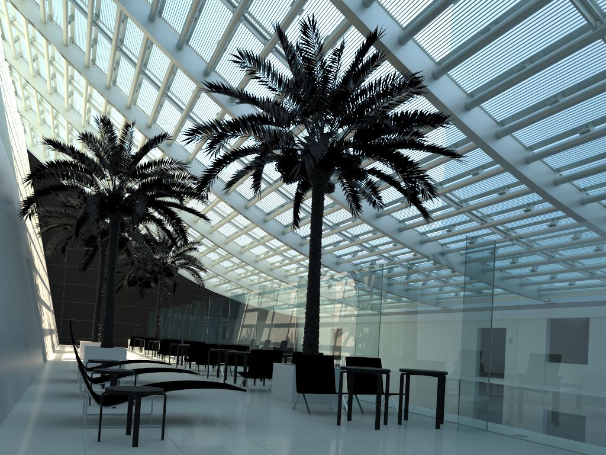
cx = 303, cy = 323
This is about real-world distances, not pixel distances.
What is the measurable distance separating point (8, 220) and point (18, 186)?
23.7 ft

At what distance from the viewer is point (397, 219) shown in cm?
1734

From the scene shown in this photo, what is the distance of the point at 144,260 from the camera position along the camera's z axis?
25451 millimetres

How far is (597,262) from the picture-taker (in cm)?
578

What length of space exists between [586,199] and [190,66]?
429 inches

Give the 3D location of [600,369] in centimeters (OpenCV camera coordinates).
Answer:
(326, 50, 566)

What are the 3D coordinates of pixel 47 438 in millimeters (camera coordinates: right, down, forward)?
(-2450, 1100, 4938)

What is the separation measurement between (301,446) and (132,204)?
10.3 metres

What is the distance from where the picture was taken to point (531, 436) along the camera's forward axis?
21.1 ft

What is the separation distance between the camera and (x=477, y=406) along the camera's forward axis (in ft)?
23.1

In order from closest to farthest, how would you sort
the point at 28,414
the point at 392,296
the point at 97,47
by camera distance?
1. the point at 28,414
2. the point at 392,296
3. the point at 97,47

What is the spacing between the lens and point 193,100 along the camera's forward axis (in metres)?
16.2

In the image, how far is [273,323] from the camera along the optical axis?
48.8 feet

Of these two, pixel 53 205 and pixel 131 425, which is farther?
pixel 53 205

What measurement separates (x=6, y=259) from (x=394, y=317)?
6930 millimetres

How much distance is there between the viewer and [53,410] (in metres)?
6.64

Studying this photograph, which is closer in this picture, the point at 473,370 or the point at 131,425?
the point at 131,425

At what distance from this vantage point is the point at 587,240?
591 cm

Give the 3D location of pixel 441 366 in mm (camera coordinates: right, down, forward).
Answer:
(2168, 668, 8062)

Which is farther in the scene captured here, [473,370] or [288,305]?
[288,305]

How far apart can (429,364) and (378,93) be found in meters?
4.67

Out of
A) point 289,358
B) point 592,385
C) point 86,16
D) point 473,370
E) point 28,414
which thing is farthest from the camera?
point 86,16

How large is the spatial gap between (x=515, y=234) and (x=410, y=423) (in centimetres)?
984
